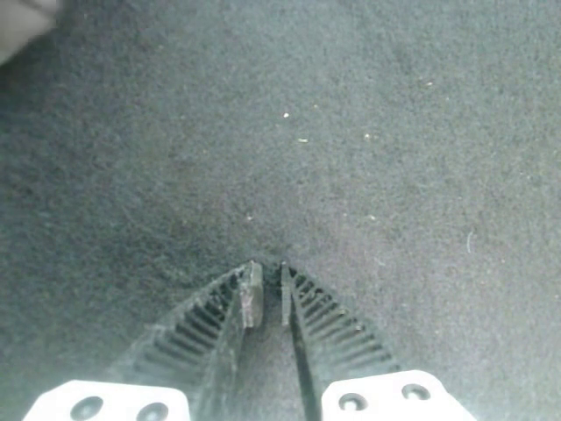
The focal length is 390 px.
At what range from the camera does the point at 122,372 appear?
3.41 inches

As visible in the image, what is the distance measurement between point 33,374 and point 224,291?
0.227 ft

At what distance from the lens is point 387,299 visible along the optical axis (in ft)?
0.505

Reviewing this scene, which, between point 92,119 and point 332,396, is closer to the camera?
point 332,396

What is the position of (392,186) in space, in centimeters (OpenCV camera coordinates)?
(3.9, -0.9, 15.3)

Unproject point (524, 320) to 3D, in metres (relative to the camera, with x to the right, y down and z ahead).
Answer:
(0.092, 0.044, 0.157)

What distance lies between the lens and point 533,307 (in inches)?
6.21

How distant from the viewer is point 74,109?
0.451ft

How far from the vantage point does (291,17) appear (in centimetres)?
14.4

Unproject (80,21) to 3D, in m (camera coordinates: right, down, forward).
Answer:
(-0.071, -0.063, 0.132)

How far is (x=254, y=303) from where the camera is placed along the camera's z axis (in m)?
0.123

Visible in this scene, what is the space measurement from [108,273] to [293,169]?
7.1 cm

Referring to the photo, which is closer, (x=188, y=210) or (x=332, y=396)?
(x=332, y=396)

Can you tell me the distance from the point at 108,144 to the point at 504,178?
15.1 cm

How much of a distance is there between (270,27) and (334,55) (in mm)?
26

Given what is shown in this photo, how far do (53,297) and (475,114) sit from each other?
0.542ft

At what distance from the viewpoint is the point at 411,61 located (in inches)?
6.03

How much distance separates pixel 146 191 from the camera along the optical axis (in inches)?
5.34

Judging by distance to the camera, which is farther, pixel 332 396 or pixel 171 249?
pixel 171 249

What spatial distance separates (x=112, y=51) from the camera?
13.6 centimetres

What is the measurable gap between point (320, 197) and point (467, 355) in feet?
0.285
